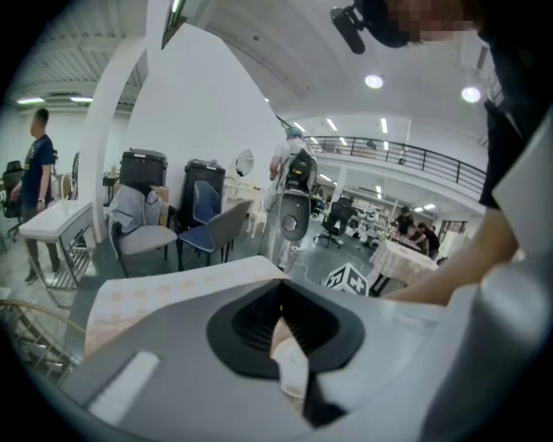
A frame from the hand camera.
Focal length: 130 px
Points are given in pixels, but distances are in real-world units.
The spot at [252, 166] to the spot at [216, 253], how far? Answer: Best guess: 214.8 cm.
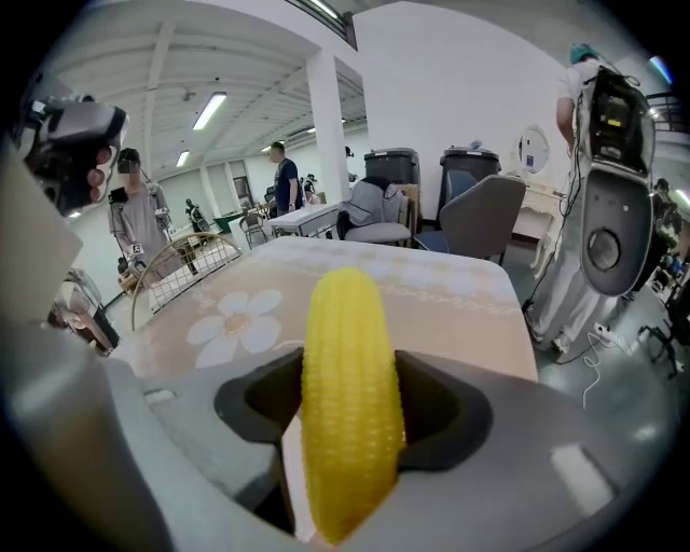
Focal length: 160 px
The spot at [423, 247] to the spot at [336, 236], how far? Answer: Best guess: 144.4 cm.
